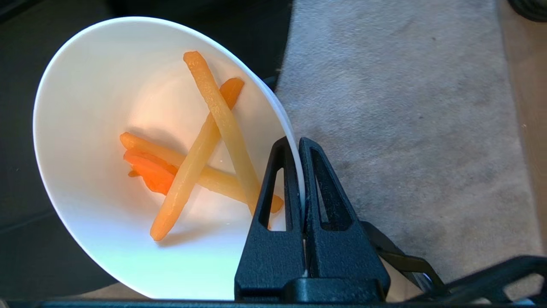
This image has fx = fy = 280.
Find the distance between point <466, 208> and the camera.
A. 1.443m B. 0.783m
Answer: B. 0.783m
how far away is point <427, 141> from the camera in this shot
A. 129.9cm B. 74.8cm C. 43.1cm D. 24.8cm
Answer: B. 74.8cm
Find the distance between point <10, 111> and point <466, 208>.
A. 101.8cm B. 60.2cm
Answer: A. 101.8cm
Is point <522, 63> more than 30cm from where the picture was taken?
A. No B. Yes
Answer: B. Yes
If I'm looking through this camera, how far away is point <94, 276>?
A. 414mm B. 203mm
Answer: A. 414mm
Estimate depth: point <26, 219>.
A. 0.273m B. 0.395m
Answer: B. 0.395m
